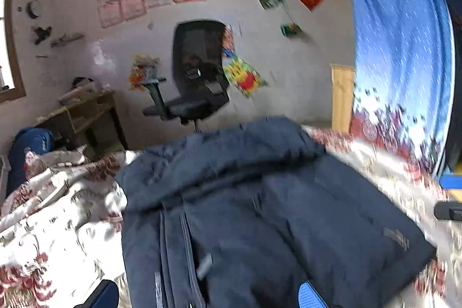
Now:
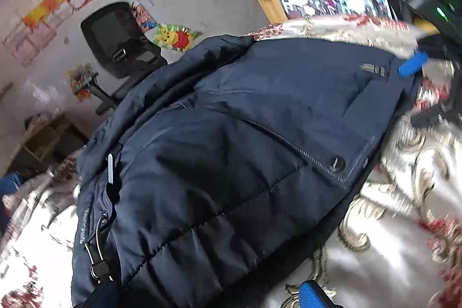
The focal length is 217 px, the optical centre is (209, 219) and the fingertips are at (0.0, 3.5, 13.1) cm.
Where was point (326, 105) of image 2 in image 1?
[356, 277]
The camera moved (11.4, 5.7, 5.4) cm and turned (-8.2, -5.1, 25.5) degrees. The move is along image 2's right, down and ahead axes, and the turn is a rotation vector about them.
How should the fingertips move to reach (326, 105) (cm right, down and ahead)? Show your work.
Same point in image 1: (356, 277)
Lens distortion: too large to triangulate
Estimated depth: about 17.5 cm
Right of the camera: about 12.0 cm
Down from the camera: about -11.7 cm
From the fingertips = (right, down, depth) - fingertips = (12.0, -11.7, 17.5) - (0.0, 3.5, 13.1) = (12.0, -15.2, 4.4) cm
If I closed now, would that point be between the fingertips? no
